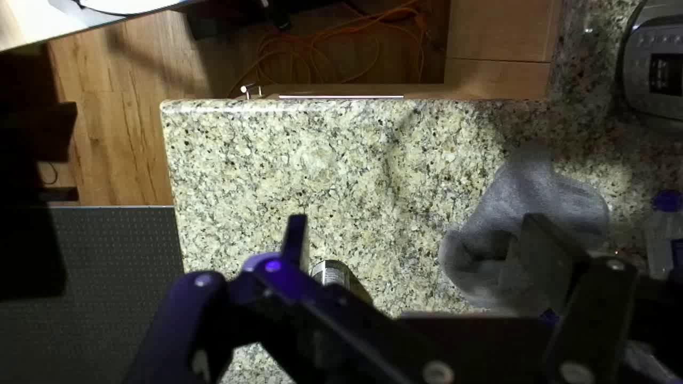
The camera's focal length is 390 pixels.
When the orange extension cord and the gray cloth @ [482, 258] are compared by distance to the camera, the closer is the gray cloth.
